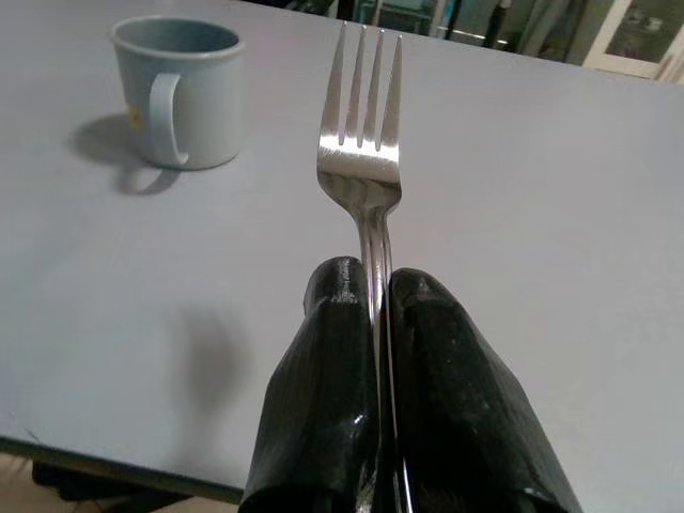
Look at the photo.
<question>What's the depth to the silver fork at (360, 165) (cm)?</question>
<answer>13.1</answer>
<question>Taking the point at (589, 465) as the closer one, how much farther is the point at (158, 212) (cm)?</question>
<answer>7.6</answer>
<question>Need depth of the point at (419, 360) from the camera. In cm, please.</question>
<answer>6.5</answer>
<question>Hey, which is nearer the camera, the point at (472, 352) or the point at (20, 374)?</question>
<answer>point at (472, 352)</answer>
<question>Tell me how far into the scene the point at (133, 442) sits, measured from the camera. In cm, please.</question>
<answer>15.6</answer>
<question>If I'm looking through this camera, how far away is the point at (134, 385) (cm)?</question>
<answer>17.2</answer>
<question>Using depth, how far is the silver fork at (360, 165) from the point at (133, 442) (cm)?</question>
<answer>12.8</answer>
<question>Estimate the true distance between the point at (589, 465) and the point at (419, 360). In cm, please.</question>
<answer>15.8</answer>
